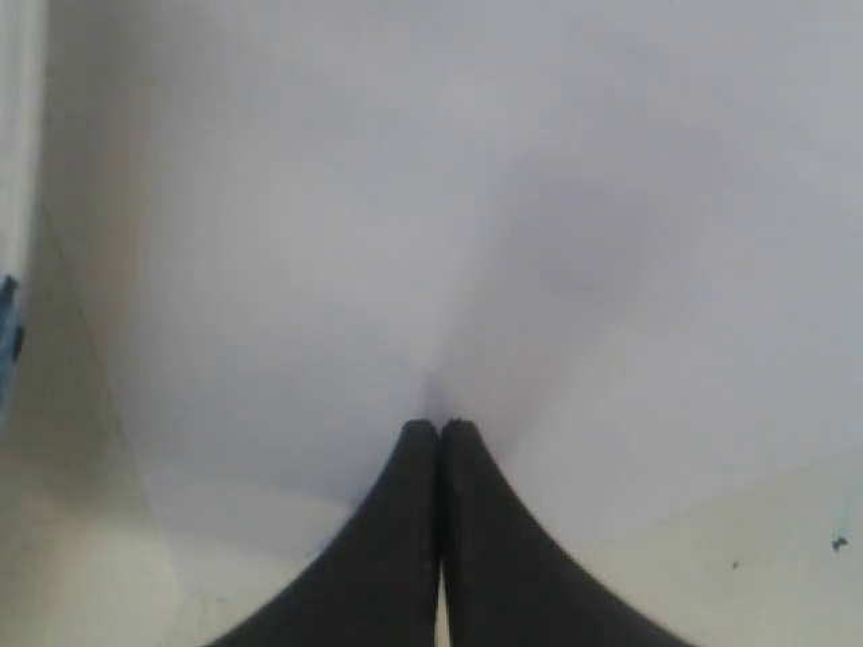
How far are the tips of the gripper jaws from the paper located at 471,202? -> 1.9 inches
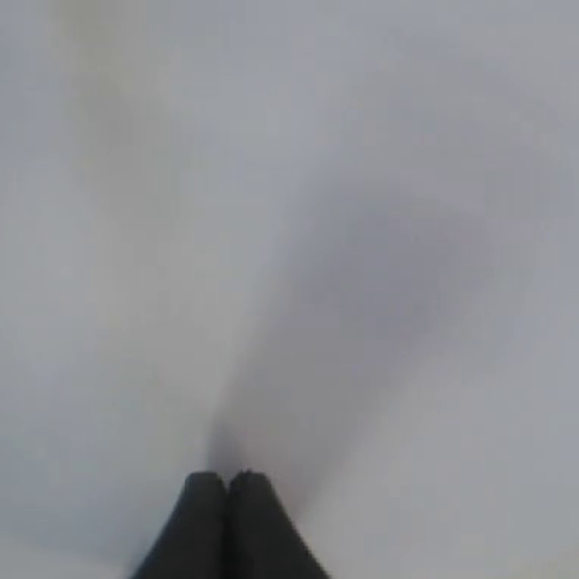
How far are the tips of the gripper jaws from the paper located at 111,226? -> 2.1 inches
